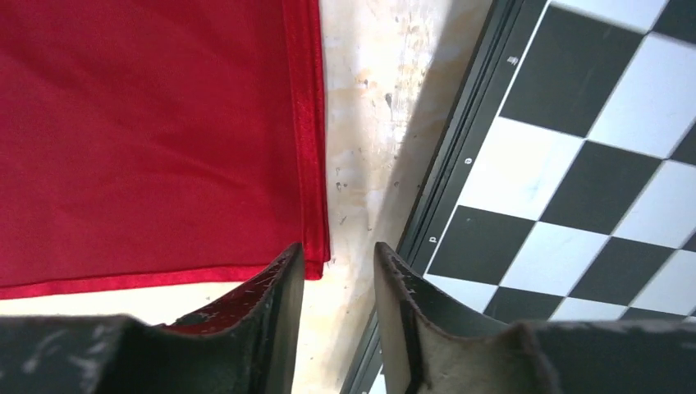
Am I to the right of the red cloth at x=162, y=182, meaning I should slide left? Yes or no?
Yes.
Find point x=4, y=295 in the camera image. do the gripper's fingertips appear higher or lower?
Higher.
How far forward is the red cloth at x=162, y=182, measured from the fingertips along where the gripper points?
0.020 m.
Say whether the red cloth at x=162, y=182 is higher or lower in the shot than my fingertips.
Higher.
